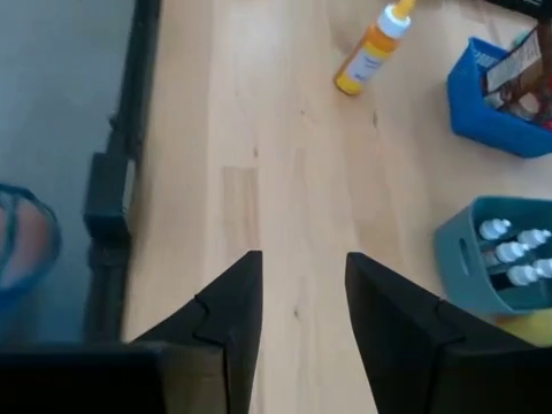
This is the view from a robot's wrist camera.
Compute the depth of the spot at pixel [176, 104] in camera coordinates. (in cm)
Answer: 34.0 centimeters.
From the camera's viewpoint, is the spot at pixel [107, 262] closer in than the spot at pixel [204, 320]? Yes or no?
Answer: No.
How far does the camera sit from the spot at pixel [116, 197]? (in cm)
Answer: 23.3 centimeters.
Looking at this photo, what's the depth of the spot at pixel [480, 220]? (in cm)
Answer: 36.8 centimeters.
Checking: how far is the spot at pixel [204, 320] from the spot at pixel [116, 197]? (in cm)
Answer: 19.0 centimeters.
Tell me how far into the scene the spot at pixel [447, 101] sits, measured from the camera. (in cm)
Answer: 47.1 centimeters.
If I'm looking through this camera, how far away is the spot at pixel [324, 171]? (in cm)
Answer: 36.5 centimeters.
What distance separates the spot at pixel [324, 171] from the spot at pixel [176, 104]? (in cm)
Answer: 15.3 centimeters.
